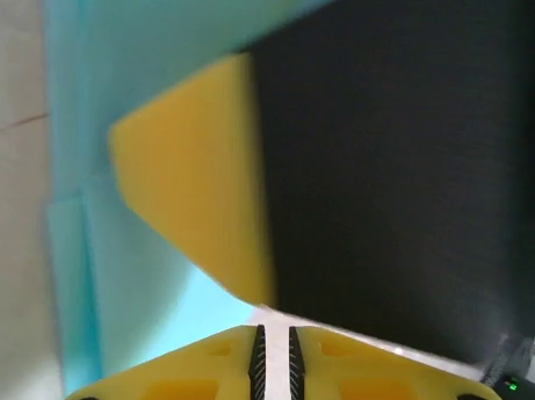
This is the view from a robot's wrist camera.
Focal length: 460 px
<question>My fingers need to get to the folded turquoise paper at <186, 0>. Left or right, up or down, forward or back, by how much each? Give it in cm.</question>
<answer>Left: 1.9 cm; up: 6.4 cm; forward: 3.4 cm.</answer>
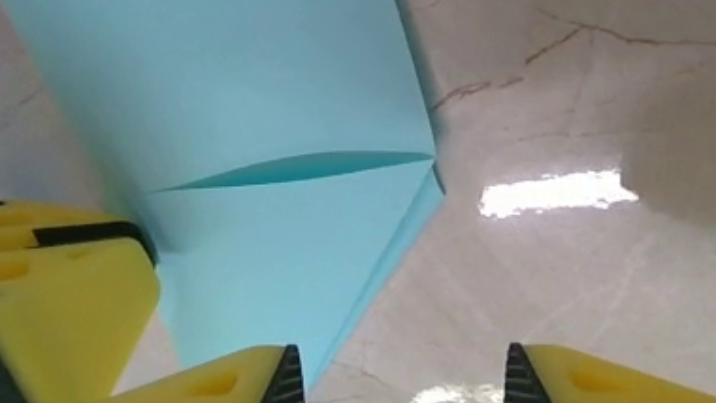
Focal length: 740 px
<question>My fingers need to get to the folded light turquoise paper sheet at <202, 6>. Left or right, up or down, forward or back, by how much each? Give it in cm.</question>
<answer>Left: 3.5 cm; up: 3.0 cm; forward: 5.7 cm.</answer>
